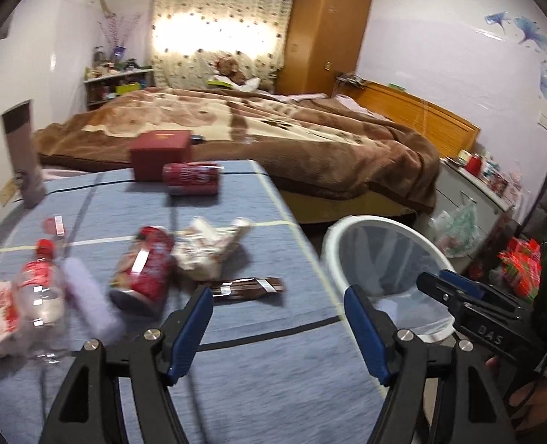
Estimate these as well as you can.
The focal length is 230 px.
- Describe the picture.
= A black robot gripper is over a table with a blue-grey striped cover holding a bottle, cans, packets and a white tub, with a bed and a window behind.
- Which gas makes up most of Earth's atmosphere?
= Nitrogen
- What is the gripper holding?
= The gripper isn't holding anything.
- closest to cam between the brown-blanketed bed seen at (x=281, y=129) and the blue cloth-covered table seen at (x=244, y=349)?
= blue cloth-covered table
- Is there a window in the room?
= Yes, at the back.
